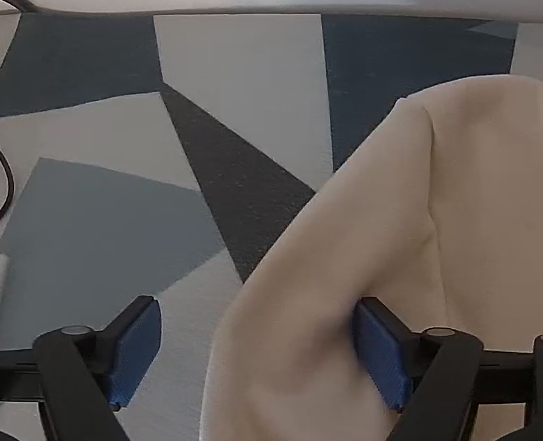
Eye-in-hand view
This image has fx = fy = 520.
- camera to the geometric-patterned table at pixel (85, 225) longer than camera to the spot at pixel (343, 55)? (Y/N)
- N
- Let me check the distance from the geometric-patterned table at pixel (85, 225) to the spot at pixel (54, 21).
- 6 inches
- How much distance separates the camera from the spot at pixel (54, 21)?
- 11 inches
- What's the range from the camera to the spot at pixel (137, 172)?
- 8 inches
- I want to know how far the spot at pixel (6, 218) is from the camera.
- 8 inches
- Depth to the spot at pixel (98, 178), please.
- 8 inches
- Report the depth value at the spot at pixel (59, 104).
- 10 inches
